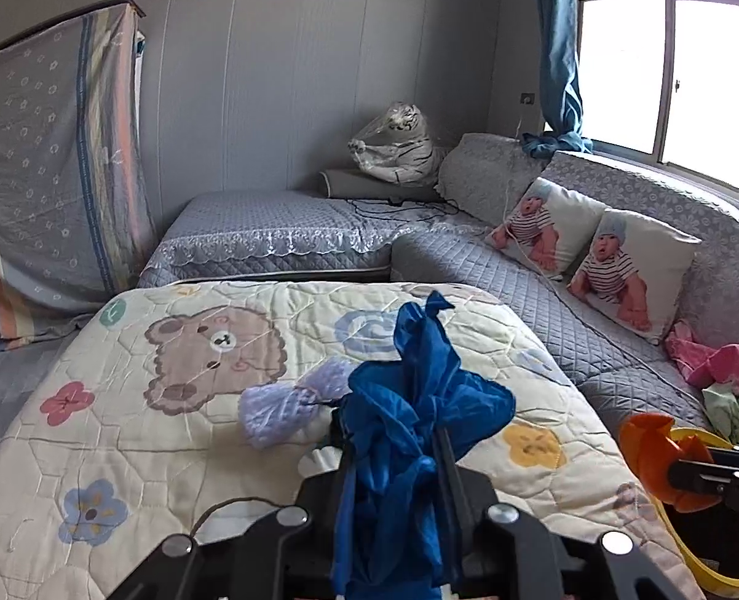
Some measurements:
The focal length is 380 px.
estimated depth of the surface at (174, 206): 2.06 m
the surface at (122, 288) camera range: 1.64 m
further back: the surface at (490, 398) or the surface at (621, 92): the surface at (621, 92)
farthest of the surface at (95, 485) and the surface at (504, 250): the surface at (504, 250)
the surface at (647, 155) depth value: 1.40 m
